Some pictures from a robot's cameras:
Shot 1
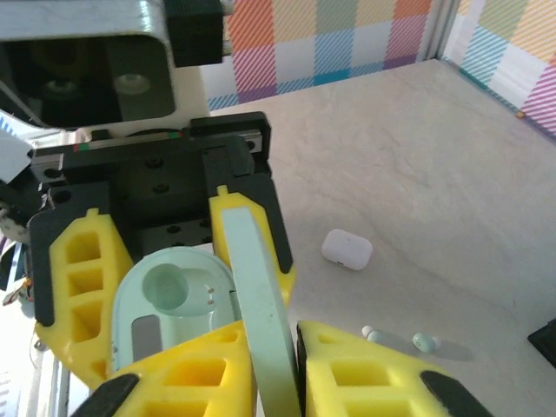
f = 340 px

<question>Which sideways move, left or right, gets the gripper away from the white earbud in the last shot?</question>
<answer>left</answer>
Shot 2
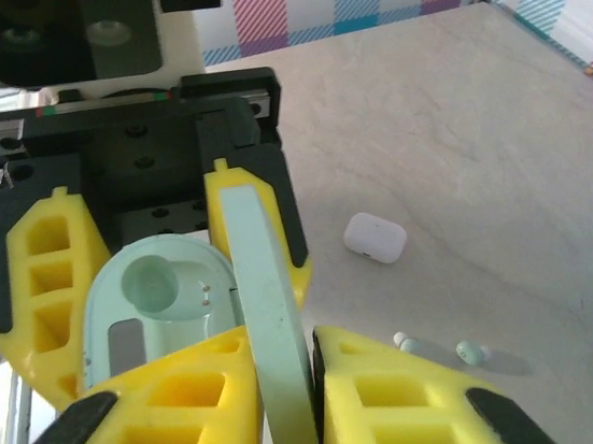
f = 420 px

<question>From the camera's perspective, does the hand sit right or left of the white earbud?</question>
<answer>left</answer>
